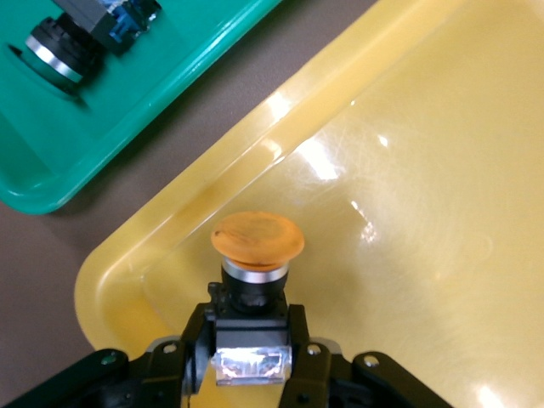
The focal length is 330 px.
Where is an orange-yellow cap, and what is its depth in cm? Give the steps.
Location: (257, 240)
Endpoints: (212, 241), (303, 241)
Apparent size = 303 - 212 = 91 px
True size ≈ 3.9 cm
Distance from the camera = focal length * true size / apparent size = 330 * 3.9 / 91 = 14.1 cm
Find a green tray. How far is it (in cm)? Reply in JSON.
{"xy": [59, 139], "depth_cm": 20.1}
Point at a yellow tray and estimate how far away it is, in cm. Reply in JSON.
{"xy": [399, 148], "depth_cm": 18.2}
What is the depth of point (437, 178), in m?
0.181
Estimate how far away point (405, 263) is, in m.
0.186
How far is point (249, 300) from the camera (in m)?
0.136
